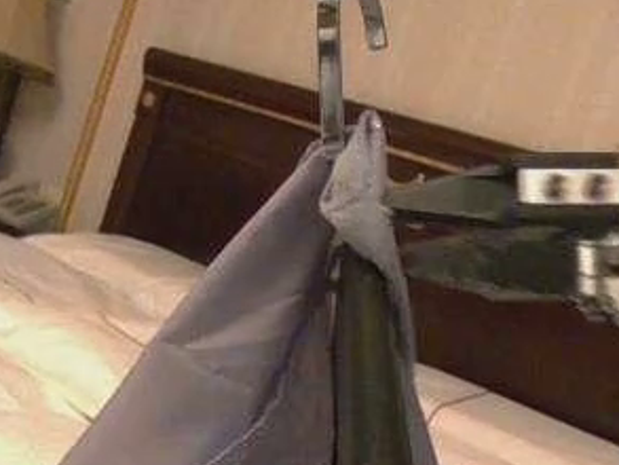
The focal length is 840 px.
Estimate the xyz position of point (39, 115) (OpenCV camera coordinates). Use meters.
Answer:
(-0.867, -0.373, 2.734)

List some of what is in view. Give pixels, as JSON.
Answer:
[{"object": "hook", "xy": [330, 24]}]

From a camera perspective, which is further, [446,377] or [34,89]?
[34,89]

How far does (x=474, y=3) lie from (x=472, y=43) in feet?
0.321

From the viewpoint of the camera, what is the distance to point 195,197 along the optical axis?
7.596ft

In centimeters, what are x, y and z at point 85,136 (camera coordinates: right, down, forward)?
(-68.7, -29.3, 261.4)

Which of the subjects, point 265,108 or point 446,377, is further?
point 265,108

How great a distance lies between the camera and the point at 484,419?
1.443 m

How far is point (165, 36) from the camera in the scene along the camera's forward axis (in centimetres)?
250.6

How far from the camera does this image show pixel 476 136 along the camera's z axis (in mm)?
1921

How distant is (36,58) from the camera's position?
2.514m

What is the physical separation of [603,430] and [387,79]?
0.993 m

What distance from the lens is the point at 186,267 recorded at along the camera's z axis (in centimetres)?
208.0

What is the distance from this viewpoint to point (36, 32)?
2522 millimetres

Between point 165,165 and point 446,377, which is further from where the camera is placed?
point 165,165

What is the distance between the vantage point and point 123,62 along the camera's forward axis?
8.471 ft

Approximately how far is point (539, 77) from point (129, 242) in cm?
107.4

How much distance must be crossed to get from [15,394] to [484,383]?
1153 mm
